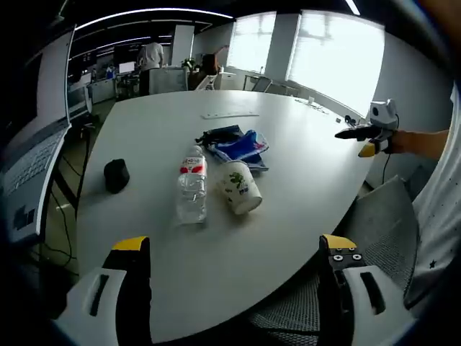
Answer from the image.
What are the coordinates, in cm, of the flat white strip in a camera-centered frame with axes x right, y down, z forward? (-2.2, -26.3, 66.0)
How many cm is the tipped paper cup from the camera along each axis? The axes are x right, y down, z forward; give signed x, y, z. (0.8, 2.7, 24.5)
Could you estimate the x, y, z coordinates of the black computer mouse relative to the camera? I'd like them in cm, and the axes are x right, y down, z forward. (-24.7, 0.8, 24.8)
